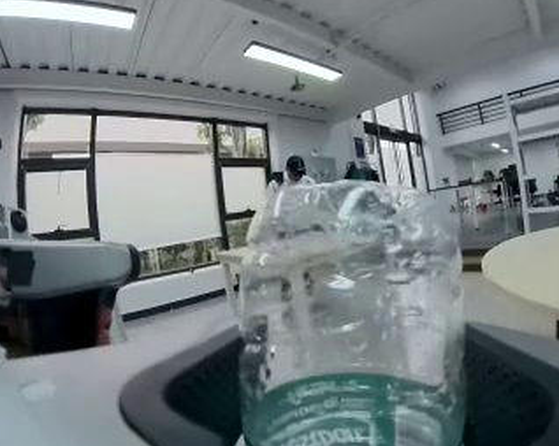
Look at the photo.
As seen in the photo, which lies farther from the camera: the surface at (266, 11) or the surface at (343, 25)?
surface at (343, 25)
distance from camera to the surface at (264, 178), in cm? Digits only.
454
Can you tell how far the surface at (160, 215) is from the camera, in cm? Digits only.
372
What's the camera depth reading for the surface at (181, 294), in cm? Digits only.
354
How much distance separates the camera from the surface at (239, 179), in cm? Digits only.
432
